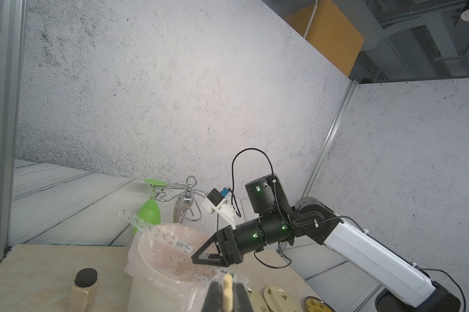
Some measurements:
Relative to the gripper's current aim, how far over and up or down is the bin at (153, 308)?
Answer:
Left by 12.4 centimetres / down by 26.6 centimetres.
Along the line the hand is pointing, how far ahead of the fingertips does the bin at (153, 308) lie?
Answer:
15.4 centimetres.
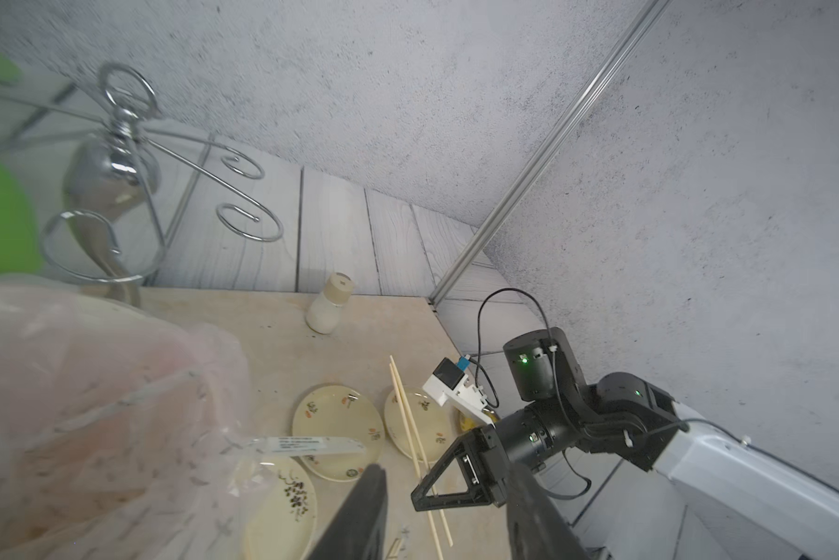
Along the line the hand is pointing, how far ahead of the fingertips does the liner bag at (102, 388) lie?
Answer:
8.9 centimetres.
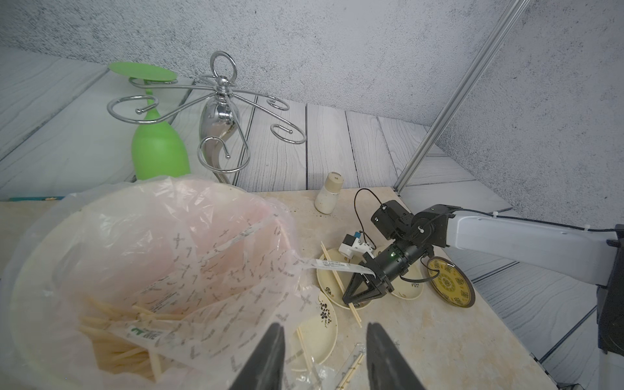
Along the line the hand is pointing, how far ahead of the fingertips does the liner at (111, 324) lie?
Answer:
6.4 centimetres.
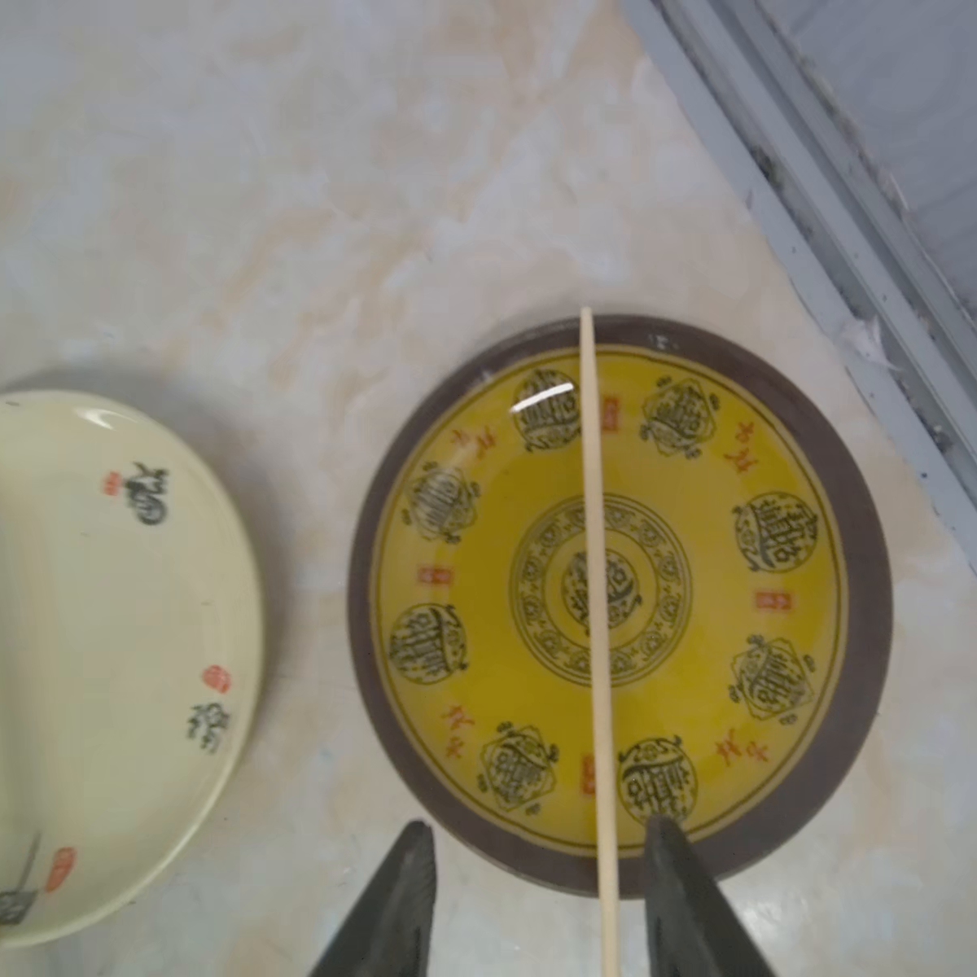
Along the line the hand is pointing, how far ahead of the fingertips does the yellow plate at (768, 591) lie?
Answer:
7.0 centimetres.
